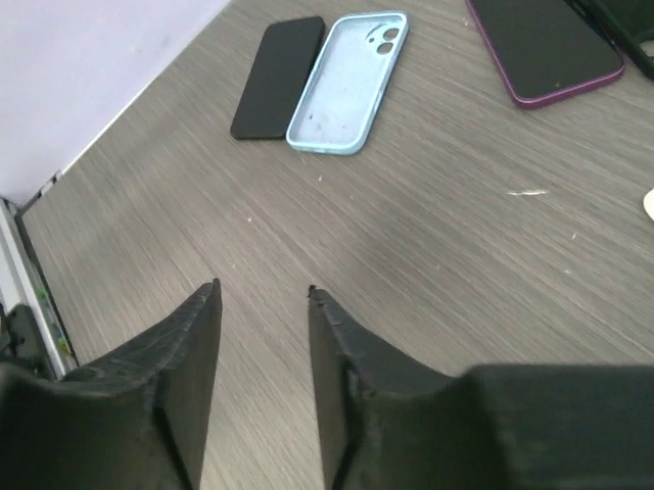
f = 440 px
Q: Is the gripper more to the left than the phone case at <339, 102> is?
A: Yes.
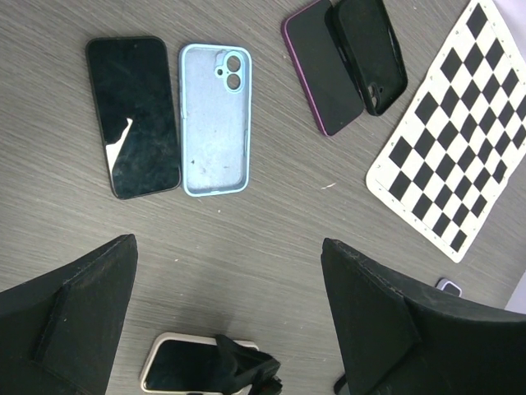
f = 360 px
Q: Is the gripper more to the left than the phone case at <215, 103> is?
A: No.
